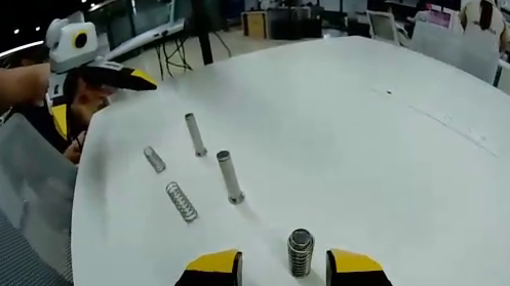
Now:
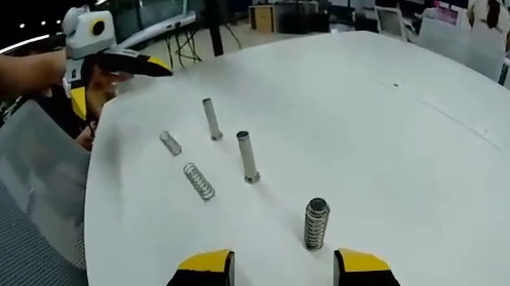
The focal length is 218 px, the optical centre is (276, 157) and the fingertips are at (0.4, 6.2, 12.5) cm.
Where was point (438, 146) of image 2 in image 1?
[433, 156]
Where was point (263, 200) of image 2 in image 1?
[247, 222]
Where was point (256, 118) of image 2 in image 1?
[241, 132]
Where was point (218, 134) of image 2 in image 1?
[202, 150]
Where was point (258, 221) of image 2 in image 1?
[241, 245]
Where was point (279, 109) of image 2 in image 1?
[266, 122]
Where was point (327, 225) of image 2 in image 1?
[313, 254]
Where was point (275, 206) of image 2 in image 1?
[260, 228]
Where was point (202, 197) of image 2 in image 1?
[184, 219]
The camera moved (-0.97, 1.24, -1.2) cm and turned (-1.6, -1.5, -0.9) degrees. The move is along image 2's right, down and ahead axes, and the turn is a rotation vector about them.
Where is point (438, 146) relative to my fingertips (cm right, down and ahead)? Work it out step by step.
Match in image 1: (433, 156)
Lens distortion: too large to triangulate
Depth by eye ≈ 24.6 cm
Right of the camera ≈ 22.9 cm
Down from the camera ≈ -1.6 cm
Offset = (right, down, depth) - fingertips = (22.9, -1.6, 24.6) - (0.4, 6.2, 12.5) = (22.5, -7.8, 12.1) cm
Between the fingers? no
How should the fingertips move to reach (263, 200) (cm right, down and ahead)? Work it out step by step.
Match in image 1: (247, 222)
Lens distortion: too large to triangulate
Depth by eye ≈ 20.7 cm
Right of the camera = (x - centre x) × depth / focal length = (263 - 276) × 20.7 / 218 = -1.2 cm
Down from the camera = (y - centre y) × depth / focal length = (200 - 157) × 20.7 / 218 = 4.1 cm
Offset = (right, down, depth) - fingertips = (-1.2, 4.1, 20.7) - (0.4, 6.2, 12.5) = (-1.6, -2.1, 8.2) cm
Between the fingers? no
